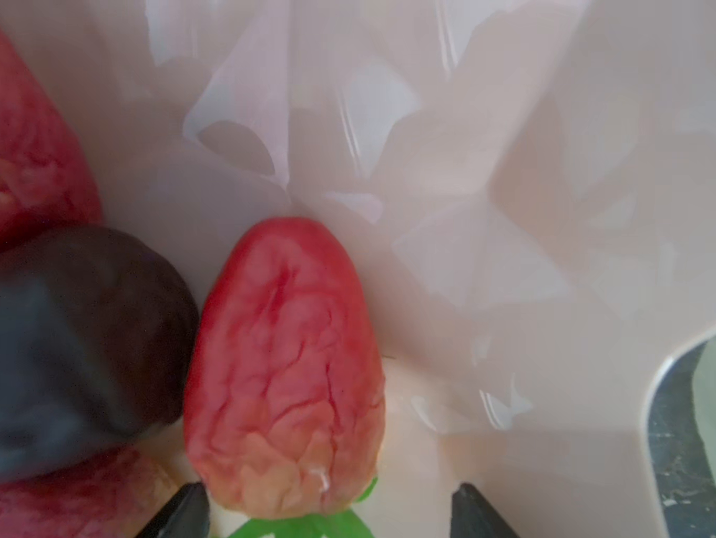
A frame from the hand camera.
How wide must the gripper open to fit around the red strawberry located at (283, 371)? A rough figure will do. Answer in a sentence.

From the image, the width of the red strawberry located at (283, 371) is estimated at 5 cm.

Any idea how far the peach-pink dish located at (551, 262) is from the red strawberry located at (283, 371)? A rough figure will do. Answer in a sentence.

Taking depth into account, the peach-pink dish located at (551, 262) and the red strawberry located at (283, 371) are 6 cm apart.

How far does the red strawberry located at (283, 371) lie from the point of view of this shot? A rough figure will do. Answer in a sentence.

The red strawberry located at (283, 371) lies at roughly 8 cm from the camera.

